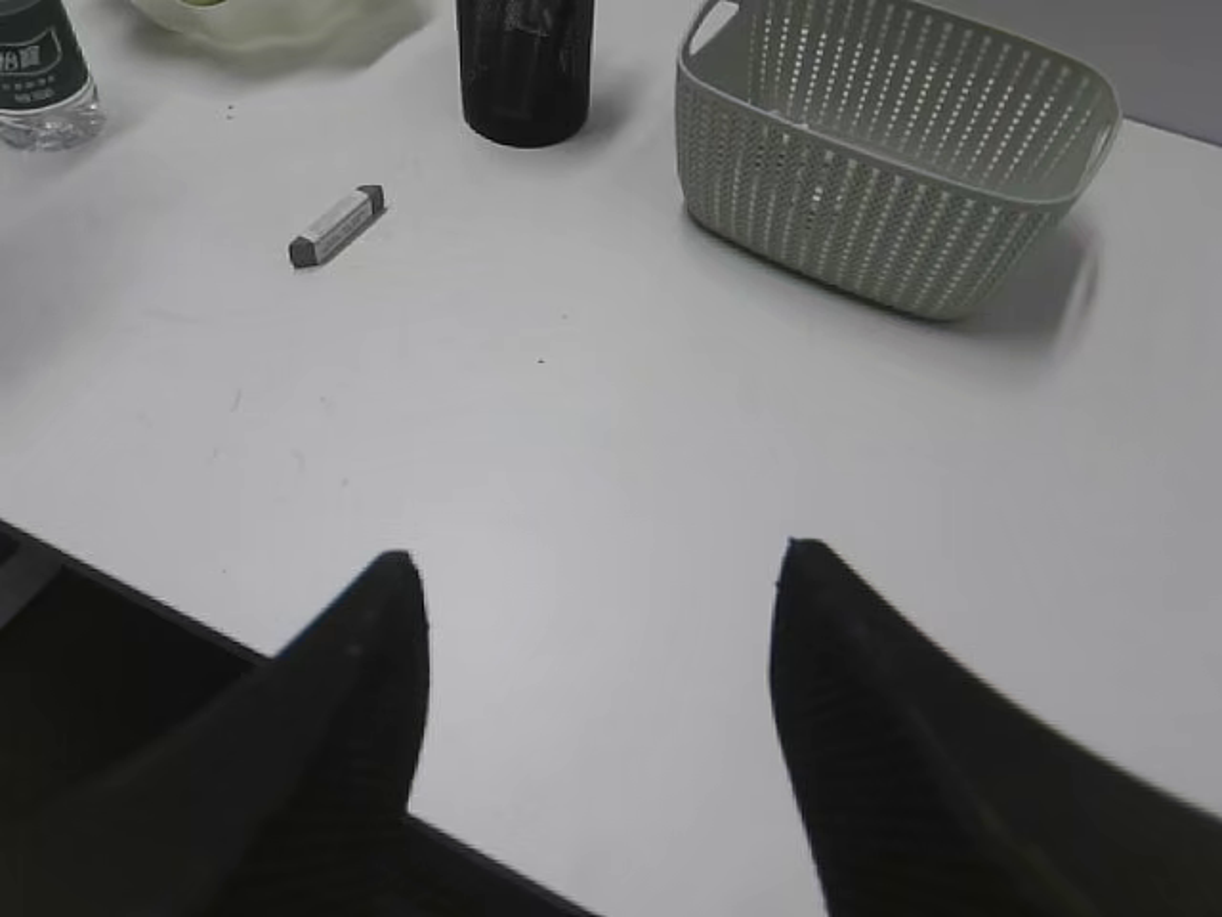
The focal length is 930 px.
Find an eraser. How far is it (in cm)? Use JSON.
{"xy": [350, 218], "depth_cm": 49.3}
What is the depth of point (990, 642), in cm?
37.4
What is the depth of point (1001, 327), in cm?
48.9
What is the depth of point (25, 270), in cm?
47.0
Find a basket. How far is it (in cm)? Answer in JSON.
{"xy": [812, 161], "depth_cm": 43.7}
